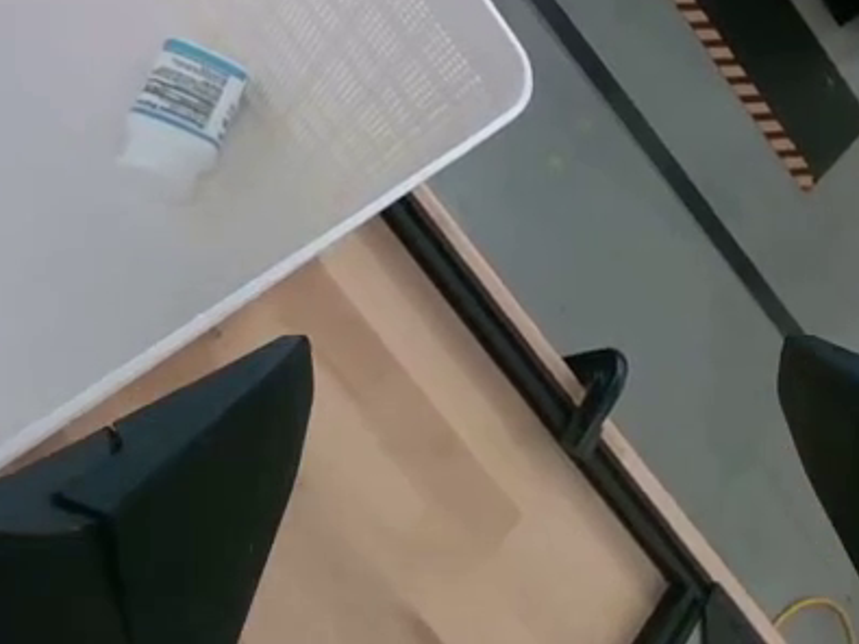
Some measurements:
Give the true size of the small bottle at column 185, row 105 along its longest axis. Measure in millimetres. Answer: 77 millimetres
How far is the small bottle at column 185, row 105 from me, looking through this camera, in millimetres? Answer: 385 millimetres
